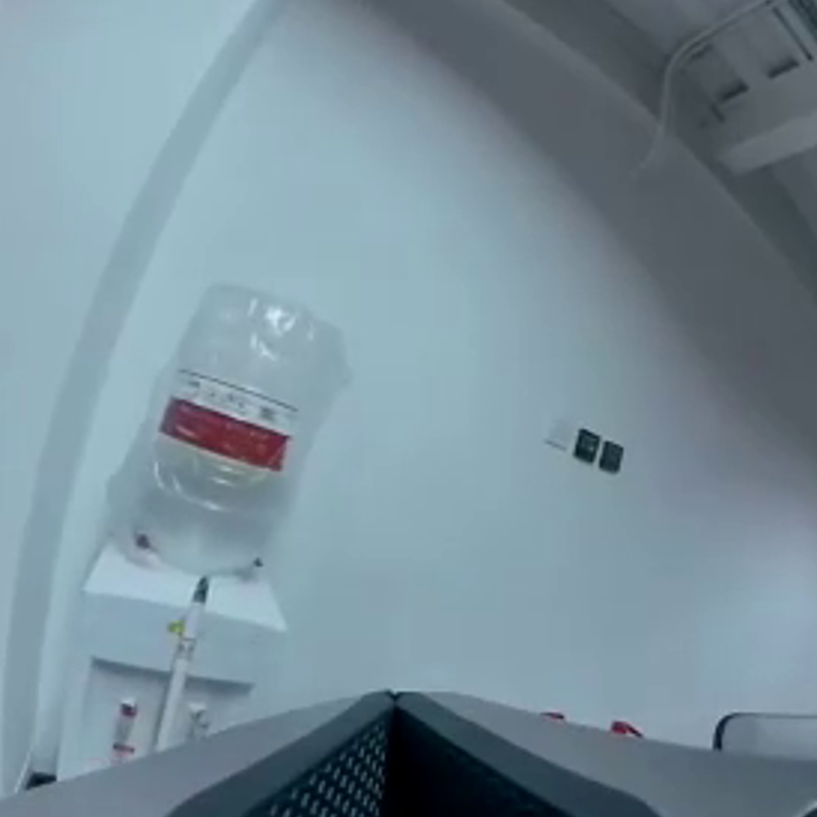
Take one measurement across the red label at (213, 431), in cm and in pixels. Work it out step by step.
Real size ≈ 19.0 cm
Edges: (166, 416), (285, 455)
Apparent size = √((285 − 166)² + (455 − 416)²) = 125 px
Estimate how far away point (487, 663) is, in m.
1.305
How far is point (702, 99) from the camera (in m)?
1.530
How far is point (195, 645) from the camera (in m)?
0.592
